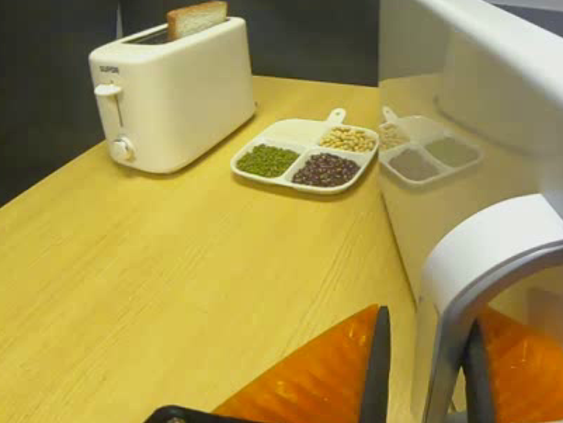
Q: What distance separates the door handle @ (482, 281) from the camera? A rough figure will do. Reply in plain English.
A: From the lens, the door handle @ (482, 281) is about 11 centimeters away.
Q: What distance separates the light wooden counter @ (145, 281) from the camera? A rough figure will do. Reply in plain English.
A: From the lens, the light wooden counter @ (145, 281) is about 39 centimeters away.
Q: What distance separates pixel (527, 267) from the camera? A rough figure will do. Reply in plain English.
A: From the lens, pixel (527, 267) is about 11 centimeters away.
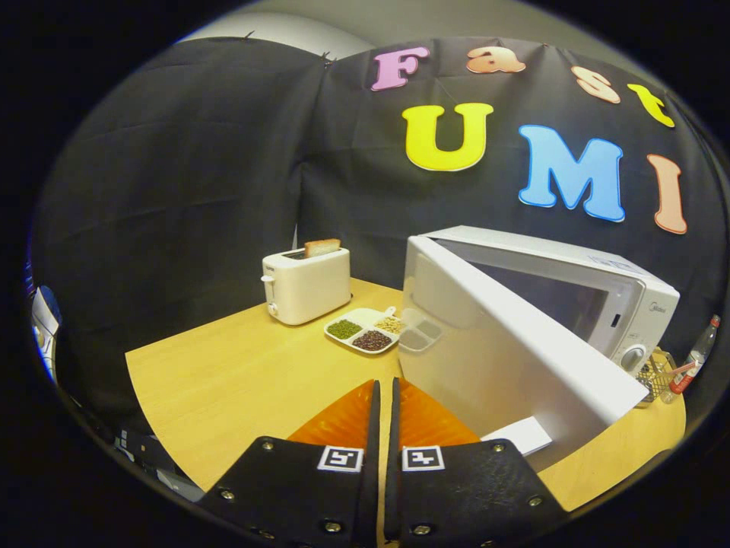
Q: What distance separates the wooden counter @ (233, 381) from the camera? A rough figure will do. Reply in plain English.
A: From the lens, the wooden counter @ (233, 381) is about 34 centimeters away.
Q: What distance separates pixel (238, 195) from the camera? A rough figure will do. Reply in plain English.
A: From the lens, pixel (238, 195) is about 77 centimeters away.
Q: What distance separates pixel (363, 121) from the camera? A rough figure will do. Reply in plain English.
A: From the lens, pixel (363, 121) is about 79 centimeters away.
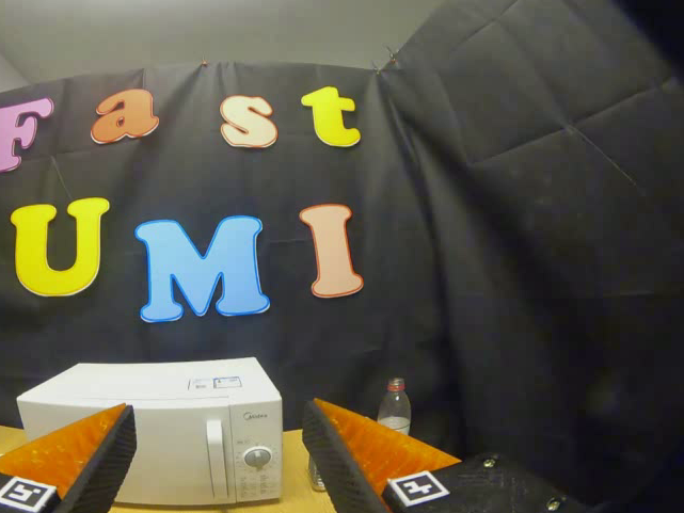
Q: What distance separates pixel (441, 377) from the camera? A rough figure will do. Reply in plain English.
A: From the lens, pixel (441, 377) is about 90 centimeters away.
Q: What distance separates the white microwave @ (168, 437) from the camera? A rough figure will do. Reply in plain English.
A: From the lens, the white microwave @ (168, 437) is about 35 centimeters away.
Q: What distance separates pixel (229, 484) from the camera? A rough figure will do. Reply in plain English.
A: From the lens, pixel (229, 484) is about 38 centimeters away.
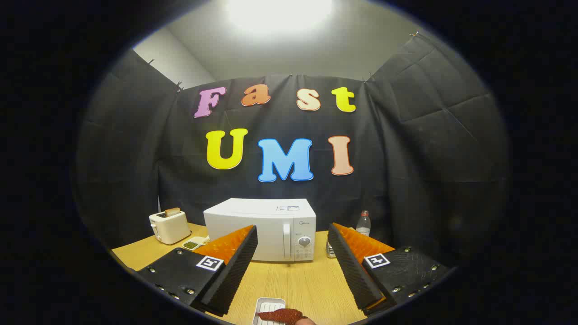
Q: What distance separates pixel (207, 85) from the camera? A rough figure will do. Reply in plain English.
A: From the lens, pixel (207, 85) is about 95 centimeters away.
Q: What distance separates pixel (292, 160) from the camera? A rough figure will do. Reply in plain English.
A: From the lens, pixel (292, 160) is about 90 centimeters away.
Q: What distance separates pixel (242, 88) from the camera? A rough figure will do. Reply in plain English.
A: From the lens, pixel (242, 88) is about 97 centimeters away.
